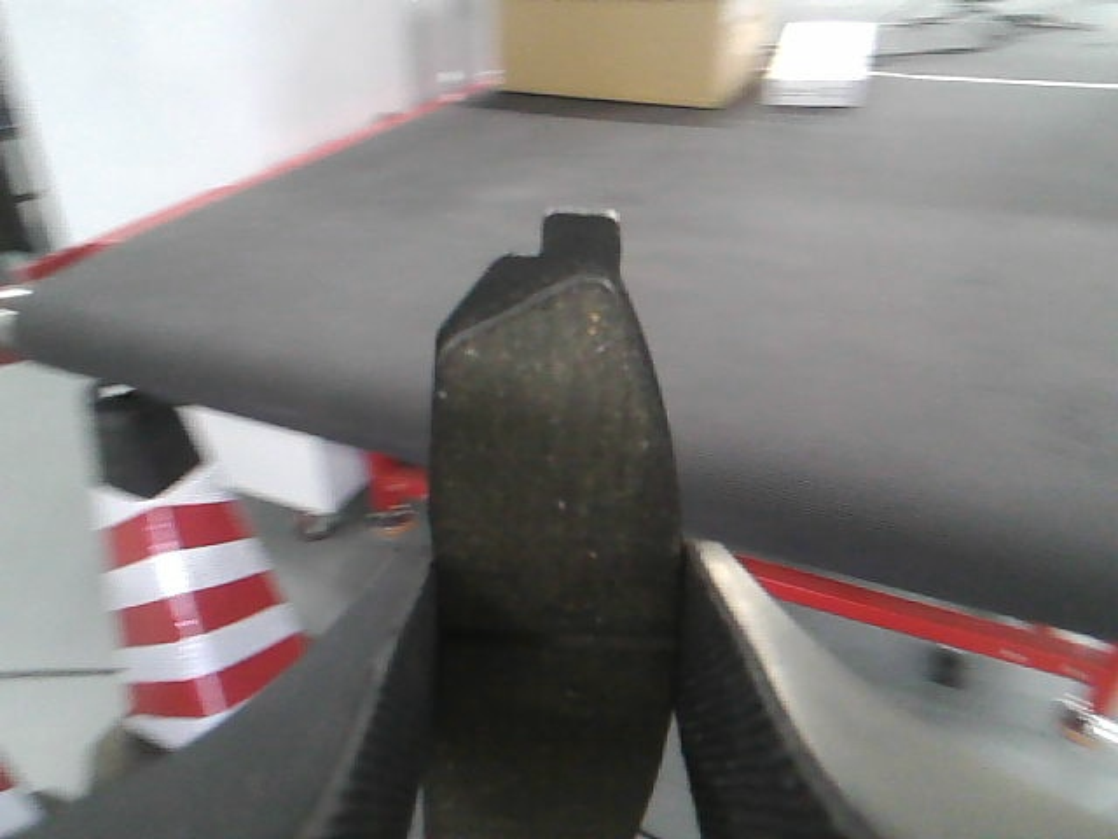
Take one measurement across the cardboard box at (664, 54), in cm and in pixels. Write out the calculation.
Real size ≈ 49.5 cm
Edges: (500, 54), (766, 54)
Size in pixels = 766 - 500 = 266 px
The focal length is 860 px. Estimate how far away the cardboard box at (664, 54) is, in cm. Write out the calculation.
Distance from the camera = focal length · real size / size in pixels = 860 · 49.5 / 266 = 160.0 cm
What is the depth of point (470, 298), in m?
0.126
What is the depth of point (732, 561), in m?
0.116
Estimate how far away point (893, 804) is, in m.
0.064
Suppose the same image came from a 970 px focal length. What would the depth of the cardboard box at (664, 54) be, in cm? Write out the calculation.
Distance from the camera = focal length · real size / size in pixels = 970 · 49.5 / 266 = 180.5 cm
